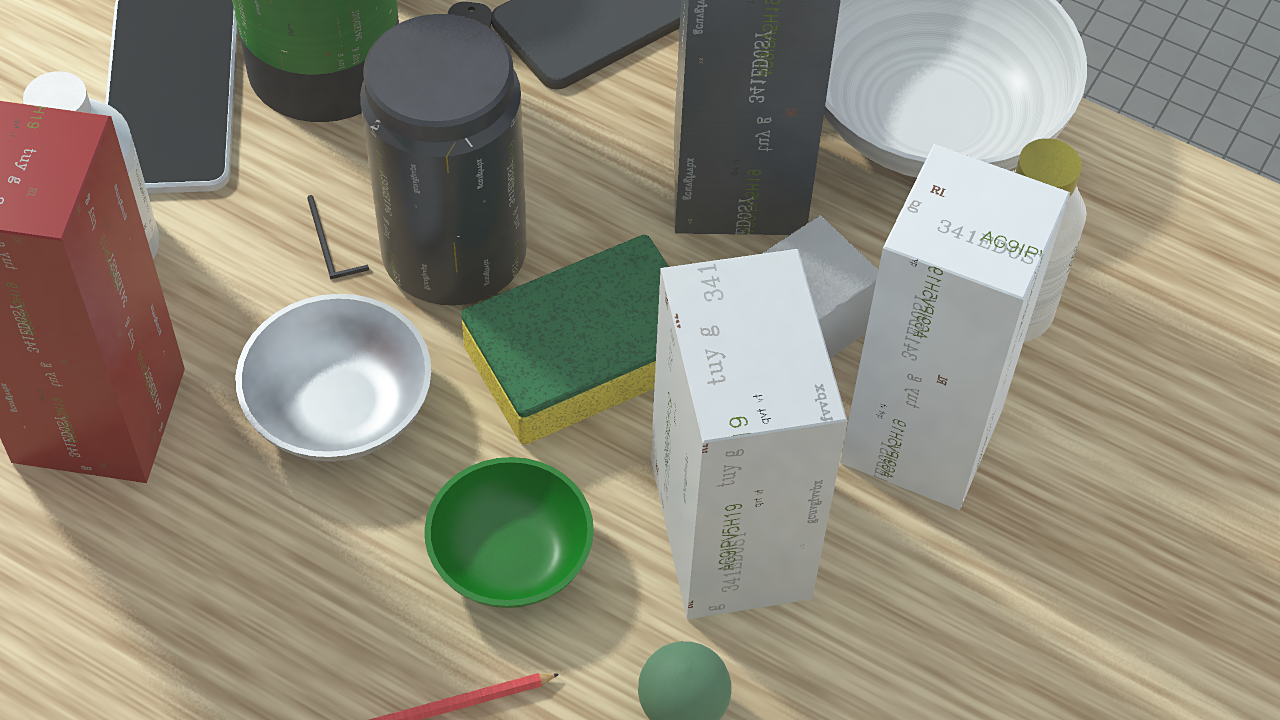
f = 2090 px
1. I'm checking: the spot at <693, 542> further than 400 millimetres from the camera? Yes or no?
yes
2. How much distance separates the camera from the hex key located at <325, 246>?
1111 millimetres
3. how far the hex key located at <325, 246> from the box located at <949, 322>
362 millimetres
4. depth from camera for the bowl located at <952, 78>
1185 millimetres
